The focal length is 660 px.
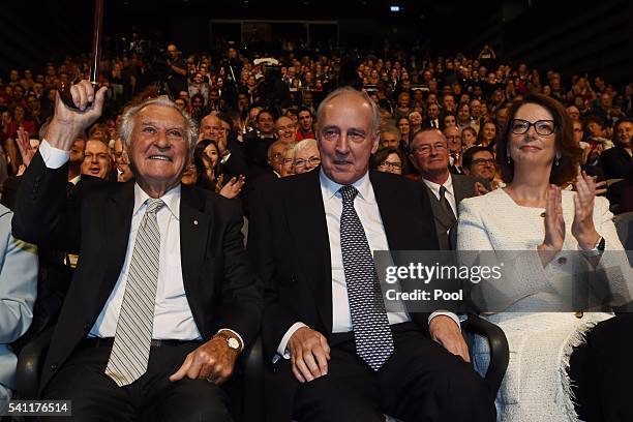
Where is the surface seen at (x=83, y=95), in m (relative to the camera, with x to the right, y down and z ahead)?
(-0.62, -0.31, 1.77)

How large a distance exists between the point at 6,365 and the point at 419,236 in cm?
129

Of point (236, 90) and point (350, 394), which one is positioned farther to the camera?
point (236, 90)

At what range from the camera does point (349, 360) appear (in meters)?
1.95

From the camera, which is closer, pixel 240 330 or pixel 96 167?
pixel 240 330

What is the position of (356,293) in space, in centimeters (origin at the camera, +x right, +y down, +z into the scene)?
(12, 25, 200)

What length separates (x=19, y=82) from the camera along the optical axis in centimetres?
1002

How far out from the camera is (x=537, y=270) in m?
2.10

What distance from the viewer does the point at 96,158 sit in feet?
12.4

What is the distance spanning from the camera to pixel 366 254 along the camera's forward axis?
2.06m

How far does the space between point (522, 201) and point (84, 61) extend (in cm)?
1268

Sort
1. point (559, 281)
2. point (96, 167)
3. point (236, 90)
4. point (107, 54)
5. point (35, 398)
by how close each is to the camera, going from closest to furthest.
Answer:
point (35, 398) → point (559, 281) → point (96, 167) → point (236, 90) → point (107, 54)

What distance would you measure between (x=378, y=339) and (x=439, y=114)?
21.7ft

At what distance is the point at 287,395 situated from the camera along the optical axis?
74.4 inches

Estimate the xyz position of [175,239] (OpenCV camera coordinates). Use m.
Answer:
(-0.44, 0.09, 2.04)

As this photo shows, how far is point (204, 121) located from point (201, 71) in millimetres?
6632

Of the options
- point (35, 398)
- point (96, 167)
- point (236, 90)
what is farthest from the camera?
point (236, 90)

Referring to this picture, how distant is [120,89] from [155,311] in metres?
8.81

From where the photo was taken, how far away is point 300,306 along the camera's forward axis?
2031 mm

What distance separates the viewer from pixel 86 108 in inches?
70.7

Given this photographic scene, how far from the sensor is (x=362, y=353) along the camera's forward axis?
1.94 m

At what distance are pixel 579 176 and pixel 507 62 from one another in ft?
42.2

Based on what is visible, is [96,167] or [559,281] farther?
[96,167]
